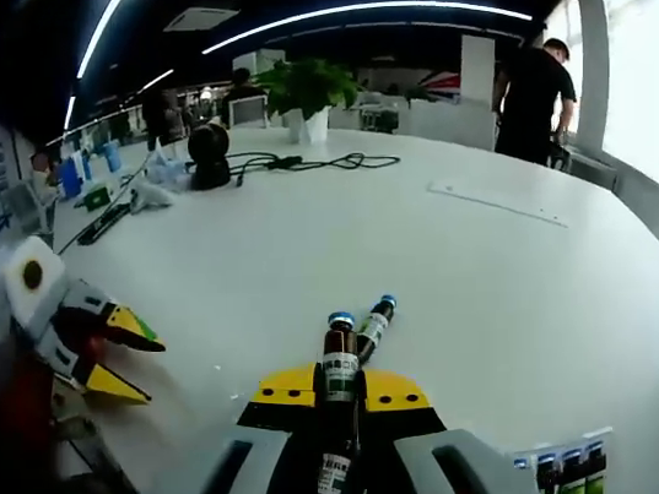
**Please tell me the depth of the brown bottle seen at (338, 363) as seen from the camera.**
Estimated at 10.5 cm.

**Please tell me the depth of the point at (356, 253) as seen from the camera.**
Estimated at 29.6 cm.

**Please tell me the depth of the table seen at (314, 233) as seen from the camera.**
Estimated at 33.7 cm.

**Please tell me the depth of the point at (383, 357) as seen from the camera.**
Estimated at 18.0 cm.

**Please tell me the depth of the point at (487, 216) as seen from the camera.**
Estimated at 36.2 cm.

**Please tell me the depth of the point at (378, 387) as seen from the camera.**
Estimated at 8.4 cm.

